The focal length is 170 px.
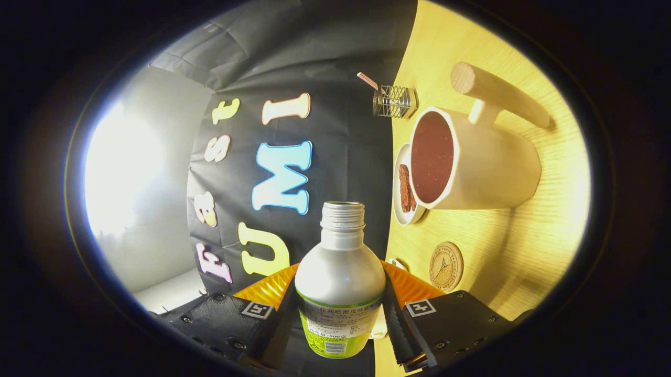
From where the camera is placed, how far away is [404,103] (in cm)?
35.8

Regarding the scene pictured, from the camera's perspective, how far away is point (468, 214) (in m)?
0.18

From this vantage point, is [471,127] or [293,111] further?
[293,111]

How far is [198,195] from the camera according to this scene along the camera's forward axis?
0.79 m

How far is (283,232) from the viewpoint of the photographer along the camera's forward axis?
0.71 meters

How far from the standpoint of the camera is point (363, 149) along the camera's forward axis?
0.68 meters

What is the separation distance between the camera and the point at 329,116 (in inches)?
27.47

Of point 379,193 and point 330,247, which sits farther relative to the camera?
point 379,193

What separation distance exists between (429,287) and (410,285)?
13 mm

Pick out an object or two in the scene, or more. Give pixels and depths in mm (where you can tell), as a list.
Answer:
- uncapped bottle (339, 277): 90 mm
- cup (472, 165): 78 mm
- coaster (446, 266): 202 mm
- worktop (524, 251)

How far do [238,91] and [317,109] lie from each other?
1.964 ft

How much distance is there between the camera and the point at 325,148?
0.70 meters

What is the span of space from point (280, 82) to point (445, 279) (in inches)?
43.09

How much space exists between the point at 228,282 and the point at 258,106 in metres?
1.20

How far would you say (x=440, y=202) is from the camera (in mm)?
97

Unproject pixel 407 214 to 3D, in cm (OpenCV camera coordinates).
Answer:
(15.9, 5.5, 39.7)

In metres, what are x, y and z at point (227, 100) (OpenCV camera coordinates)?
(-0.744, -0.708, 0.757)

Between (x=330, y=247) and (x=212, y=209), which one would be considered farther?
(x=212, y=209)
